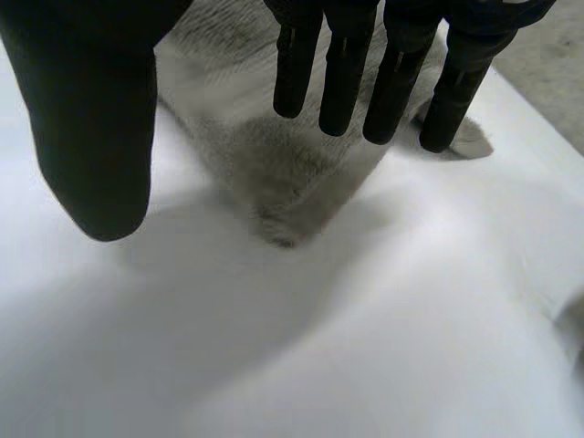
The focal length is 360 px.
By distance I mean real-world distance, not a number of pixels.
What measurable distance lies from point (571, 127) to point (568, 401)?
1.439ft

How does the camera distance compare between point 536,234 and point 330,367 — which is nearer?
point 330,367

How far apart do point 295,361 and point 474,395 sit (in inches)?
3.97

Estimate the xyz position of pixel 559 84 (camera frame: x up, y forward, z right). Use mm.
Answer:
(182, 492, 375)

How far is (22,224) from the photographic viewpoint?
0.146m

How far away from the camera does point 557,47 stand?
0.486 m

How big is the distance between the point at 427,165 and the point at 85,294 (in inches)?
8.74

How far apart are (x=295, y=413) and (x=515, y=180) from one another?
28.0 centimetres

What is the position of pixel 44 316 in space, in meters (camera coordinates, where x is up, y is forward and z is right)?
(-0.038, 0.134, -0.092)

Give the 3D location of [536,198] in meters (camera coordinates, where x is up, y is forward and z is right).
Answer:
(0.015, 0.311, 0.216)

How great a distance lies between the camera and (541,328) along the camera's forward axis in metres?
0.222

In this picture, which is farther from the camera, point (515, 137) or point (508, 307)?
point (515, 137)

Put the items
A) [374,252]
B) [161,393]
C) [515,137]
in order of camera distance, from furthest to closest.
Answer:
[515,137], [374,252], [161,393]

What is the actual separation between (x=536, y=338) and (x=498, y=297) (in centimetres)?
3.2

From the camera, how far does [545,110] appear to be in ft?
1.672

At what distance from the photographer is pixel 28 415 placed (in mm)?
120

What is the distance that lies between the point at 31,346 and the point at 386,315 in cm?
15.4

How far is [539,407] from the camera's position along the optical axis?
193mm

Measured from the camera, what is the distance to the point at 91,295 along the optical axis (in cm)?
14.3

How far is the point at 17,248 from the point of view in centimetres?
14.1

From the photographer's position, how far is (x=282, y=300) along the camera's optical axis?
0.168 meters

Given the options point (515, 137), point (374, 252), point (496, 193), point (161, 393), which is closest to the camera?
point (161, 393)

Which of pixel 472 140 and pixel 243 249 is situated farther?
pixel 472 140
